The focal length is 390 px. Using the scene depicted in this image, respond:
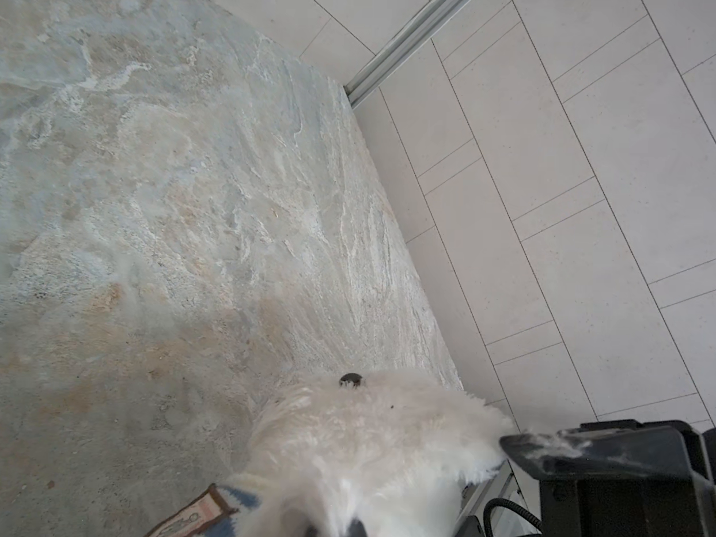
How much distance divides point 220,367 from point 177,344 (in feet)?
0.133

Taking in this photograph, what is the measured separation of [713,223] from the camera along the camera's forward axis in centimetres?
58.2

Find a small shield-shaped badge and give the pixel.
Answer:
(184,522)

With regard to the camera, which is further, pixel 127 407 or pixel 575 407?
pixel 575 407

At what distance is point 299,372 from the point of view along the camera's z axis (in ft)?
1.251

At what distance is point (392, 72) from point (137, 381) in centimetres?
75.4

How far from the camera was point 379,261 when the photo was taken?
2.062ft

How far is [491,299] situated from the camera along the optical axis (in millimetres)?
730

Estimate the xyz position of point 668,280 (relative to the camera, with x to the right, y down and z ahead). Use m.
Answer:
(0.458, 0.022, 0.604)

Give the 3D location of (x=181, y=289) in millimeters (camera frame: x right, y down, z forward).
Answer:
(-148, 18, 314)

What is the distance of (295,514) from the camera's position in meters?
0.084

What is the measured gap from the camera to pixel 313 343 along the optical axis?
41.7 cm

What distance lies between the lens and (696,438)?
0.181 m

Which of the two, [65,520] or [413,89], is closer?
[65,520]

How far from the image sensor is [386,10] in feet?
2.426

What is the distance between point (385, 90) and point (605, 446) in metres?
0.792

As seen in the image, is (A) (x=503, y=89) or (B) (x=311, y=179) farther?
(A) (x=503, y=89)

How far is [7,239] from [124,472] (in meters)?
0.155
